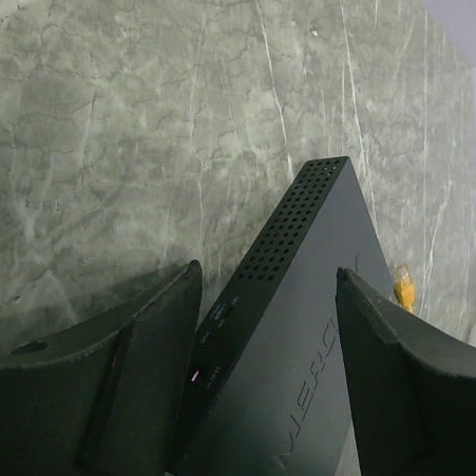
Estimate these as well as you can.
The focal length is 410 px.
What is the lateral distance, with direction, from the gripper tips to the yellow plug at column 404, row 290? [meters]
Right 0.110 m

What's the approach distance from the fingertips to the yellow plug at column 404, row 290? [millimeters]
103 mm

